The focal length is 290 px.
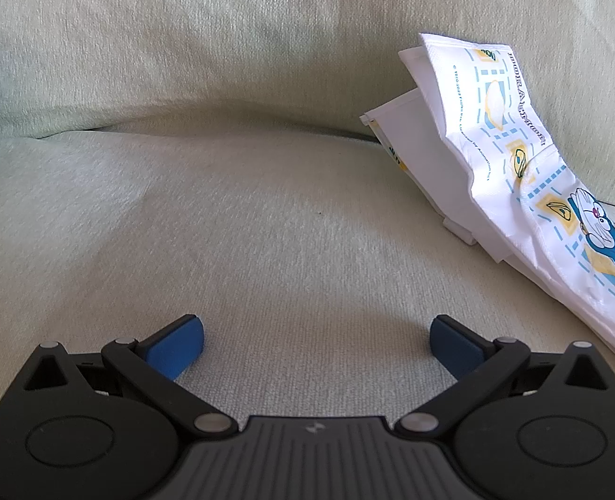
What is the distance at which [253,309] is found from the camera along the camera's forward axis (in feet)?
0.45

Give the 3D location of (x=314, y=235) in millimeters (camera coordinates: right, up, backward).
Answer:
(4, 8, -173)

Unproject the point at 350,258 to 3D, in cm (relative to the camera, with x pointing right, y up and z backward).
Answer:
(2.4, -0.5, -16.3)

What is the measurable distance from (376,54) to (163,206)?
22.5 centimetres

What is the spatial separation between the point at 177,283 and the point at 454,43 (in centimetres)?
24.5

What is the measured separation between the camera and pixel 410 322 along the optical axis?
0.14 metres

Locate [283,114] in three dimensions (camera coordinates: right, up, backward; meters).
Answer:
(-0.025, 0.137, -0.269)

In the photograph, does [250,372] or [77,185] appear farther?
[77,185]

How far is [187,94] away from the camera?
0.836 ft

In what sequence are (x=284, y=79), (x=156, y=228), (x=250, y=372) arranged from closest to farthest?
1. (x=250, y=372)
2. (x=156, y=228)
3. (x=284, y=79)

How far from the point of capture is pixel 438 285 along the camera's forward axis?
15.3 cm

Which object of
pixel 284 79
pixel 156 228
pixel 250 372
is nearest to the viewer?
pixel 250 372

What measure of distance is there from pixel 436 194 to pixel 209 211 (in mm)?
157

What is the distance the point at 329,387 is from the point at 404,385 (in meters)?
0.03

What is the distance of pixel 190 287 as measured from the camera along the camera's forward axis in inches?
5.64

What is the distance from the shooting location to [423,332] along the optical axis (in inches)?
5.20

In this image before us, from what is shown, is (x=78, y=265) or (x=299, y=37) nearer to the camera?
(x=78, y=265)

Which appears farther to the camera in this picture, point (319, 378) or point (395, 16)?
point (395, 16)

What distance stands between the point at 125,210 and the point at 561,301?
30.6 centimetres

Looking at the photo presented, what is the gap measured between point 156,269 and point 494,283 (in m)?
0.20

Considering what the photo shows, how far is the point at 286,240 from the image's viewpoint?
6.68 inches

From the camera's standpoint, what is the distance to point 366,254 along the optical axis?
0.17m

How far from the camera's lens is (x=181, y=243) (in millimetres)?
162
